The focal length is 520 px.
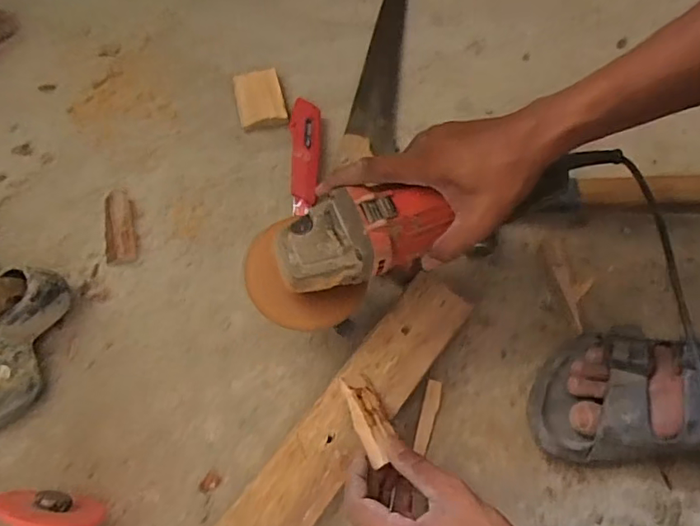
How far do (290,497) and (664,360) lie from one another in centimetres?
33.5

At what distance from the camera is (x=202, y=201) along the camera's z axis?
1.828 ft

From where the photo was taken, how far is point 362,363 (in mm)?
449

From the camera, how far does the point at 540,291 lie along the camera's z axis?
0.510m

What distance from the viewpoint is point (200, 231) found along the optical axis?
54.4 centimetres

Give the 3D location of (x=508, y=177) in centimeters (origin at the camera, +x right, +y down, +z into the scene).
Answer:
(11.1, -6.0, 36.4)

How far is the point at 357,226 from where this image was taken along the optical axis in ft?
1.213

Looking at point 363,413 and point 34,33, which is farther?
point 34,33

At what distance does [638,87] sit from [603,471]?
31.6 cm

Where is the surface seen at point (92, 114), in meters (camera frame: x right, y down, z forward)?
(-0.290, -0.168, 0.603)

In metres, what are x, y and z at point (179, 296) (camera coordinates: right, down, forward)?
(-0.167, 0.032, 0.518)

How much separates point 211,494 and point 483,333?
0.933ft

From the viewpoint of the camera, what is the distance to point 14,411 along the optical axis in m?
0.464

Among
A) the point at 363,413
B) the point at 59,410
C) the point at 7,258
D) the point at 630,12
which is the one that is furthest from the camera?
the point at 630,12

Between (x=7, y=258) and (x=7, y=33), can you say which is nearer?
(x=7, y=258)

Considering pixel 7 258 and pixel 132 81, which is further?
pixel 132 81

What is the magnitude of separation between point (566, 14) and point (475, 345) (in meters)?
0.472

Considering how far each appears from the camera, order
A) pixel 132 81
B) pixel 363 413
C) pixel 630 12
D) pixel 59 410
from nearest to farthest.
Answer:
1. pixel 363 413
2. pixel 59 410
3. pixel 132 81
4. pixel 630 12

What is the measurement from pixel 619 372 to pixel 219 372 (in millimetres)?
354

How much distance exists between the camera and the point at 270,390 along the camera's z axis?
48.1 centimetres

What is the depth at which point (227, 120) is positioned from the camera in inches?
23.49

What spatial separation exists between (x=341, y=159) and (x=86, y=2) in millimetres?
402

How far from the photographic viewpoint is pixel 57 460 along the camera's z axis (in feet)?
1.502
